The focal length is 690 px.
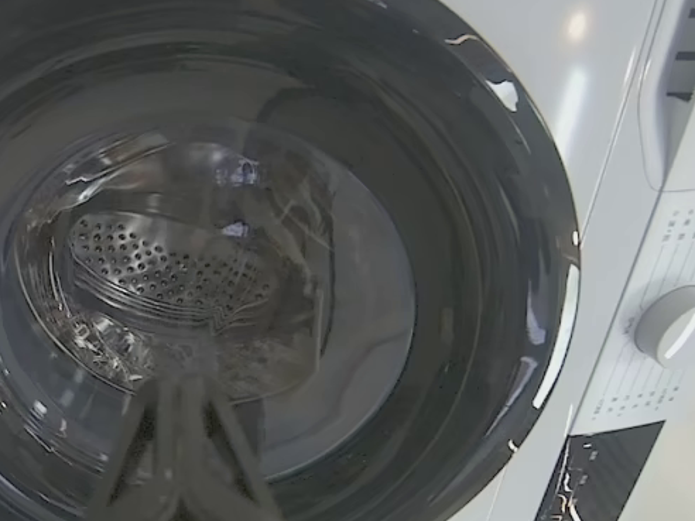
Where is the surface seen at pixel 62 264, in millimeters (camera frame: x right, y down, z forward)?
(-209, 1, 487)

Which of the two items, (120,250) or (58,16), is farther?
(120,250)

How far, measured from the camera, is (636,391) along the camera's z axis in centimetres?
65.9

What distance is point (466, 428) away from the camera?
1.829 feet

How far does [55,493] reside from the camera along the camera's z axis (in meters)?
0.506

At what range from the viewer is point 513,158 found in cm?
46.3

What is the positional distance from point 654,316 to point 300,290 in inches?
11.44

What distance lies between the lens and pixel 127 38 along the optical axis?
392mm

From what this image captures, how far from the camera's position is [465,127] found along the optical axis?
44.7 centimetres

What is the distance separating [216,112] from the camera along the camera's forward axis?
1.443 feet

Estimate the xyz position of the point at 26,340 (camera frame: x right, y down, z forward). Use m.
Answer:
(-0.242, 0.059, 0.489)

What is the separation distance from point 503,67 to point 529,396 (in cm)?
24.6

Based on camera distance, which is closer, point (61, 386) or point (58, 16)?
point (58, 16)

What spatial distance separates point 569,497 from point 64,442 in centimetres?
48.6

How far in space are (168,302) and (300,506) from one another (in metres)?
0.204

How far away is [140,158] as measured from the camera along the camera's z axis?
0.460 metres

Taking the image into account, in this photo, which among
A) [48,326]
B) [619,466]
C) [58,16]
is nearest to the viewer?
[58,16]

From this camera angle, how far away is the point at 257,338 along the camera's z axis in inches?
21.52

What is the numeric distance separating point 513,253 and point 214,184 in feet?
0.675

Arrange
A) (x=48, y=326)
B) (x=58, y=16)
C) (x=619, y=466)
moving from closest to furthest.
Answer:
1. (x=58, y=16)
2. (x=48, y=326)
3. (x=619, y=466)

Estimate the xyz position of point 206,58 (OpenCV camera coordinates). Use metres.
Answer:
(-0.082, -0.118, 0.411)

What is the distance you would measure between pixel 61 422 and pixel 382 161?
1.041 ft

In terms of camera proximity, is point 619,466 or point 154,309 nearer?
point 154,309
